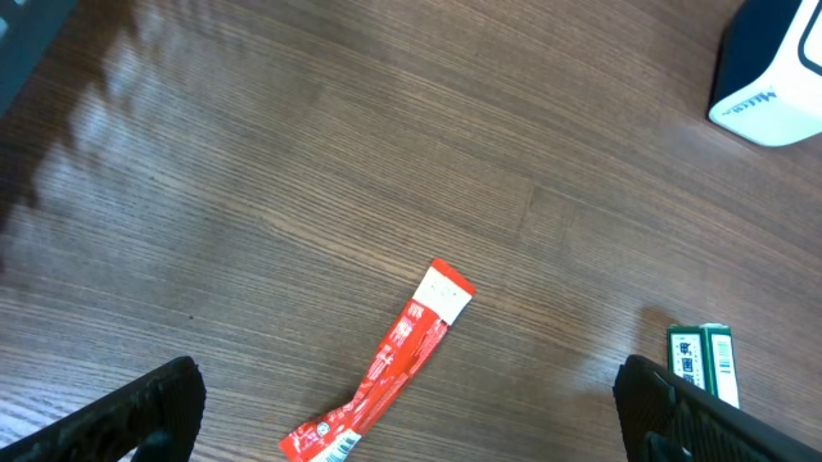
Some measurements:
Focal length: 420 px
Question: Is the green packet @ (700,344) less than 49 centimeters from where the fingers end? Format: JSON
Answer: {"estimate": true}

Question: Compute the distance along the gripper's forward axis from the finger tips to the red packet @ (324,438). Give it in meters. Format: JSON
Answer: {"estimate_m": 0.091}

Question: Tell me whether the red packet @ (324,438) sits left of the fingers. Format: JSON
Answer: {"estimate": true}

